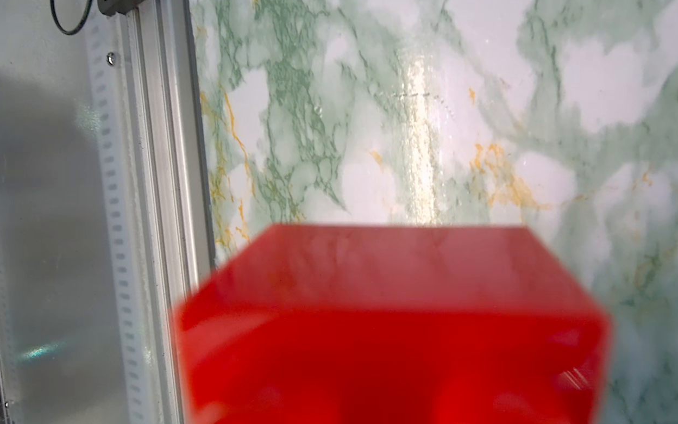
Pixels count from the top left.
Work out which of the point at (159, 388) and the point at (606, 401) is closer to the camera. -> The point at (606, 401), it seems.
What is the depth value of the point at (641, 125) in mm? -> Depth: 103 millimetres.
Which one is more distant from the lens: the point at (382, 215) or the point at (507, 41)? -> The point at (382, 215), by depth.
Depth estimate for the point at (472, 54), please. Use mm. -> Maybe 136 millimetres.
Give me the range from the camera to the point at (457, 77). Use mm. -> Looks like 141 millimetres.
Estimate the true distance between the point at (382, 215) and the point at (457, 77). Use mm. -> Roughly 63 millimetres.
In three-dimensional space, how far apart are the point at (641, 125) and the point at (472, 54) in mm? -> roughly 63 millimetres
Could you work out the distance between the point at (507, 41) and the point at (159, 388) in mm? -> My estimate is 327 millimetres.
